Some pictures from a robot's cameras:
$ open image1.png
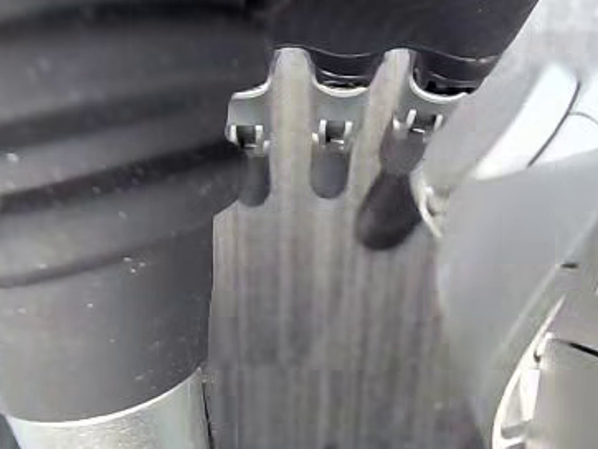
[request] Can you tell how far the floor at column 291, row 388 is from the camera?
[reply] I'd estimate 68.5cm.
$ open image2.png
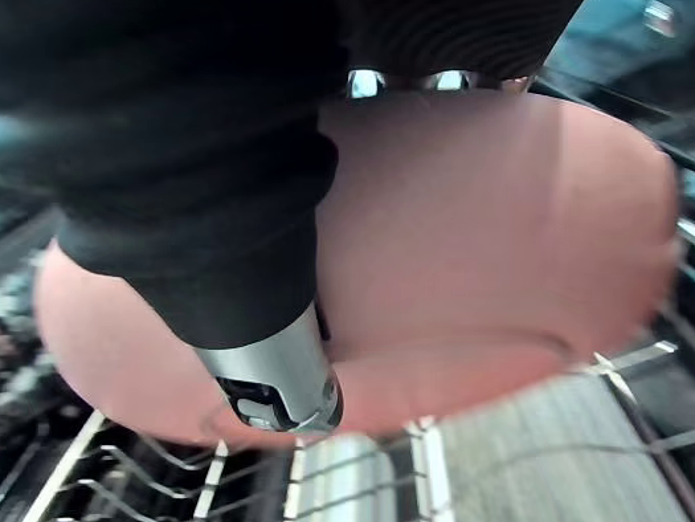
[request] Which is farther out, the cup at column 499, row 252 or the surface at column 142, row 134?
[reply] The cup at column 499, row 252 is more distant.
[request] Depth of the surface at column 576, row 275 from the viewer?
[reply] Depth: 9.3cm.
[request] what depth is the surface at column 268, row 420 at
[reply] 7.7cm, roughly.
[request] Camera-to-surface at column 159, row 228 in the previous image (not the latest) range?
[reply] It's 4.8cm away.
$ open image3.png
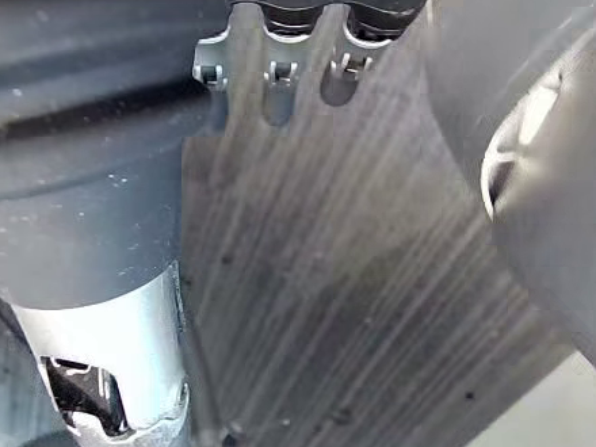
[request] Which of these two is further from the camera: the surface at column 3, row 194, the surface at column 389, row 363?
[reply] The more distant is the surface at column 389, row 363.
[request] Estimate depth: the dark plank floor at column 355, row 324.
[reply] Somewhere near 78.7cm.
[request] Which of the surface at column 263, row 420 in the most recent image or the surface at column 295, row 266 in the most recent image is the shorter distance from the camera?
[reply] The closer one is the surface at column 295, row 266 in the most recent image.
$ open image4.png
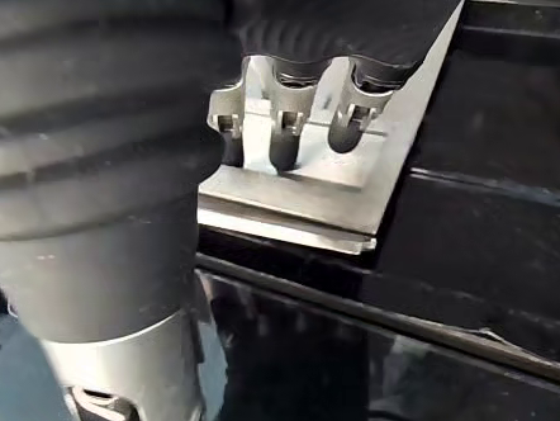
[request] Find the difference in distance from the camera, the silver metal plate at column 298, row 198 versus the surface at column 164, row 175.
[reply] Looks like 13.6cm.
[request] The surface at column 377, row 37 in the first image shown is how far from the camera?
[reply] Its depth is about 8.4cm.
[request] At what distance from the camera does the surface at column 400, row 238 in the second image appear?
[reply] Approximately 8.6cm.
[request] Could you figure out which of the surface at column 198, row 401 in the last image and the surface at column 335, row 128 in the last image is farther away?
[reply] The surface at column 335, row 128 in the last image is the farther one.
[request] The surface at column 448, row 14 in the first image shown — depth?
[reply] Close to 7.8cm.
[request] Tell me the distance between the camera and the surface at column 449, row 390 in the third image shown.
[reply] Roughly 83.2cm from the viewpoint.
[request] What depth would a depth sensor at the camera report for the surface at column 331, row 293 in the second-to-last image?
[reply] 76.2cm or so.
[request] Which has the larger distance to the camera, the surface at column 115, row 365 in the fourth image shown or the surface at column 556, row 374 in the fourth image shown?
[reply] The surface at column 556, row 374 in the fourth image shown sits farther back.
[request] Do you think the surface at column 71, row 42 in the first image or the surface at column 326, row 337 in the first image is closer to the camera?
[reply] The surface at column 71, row 42 in the first image is in front.
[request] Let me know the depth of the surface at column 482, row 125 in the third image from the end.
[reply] Its depth is about 8.4cm.
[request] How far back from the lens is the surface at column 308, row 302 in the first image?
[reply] Maybe 66.9cm.
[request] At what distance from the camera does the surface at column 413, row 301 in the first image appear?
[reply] 65.6cm, roughly.
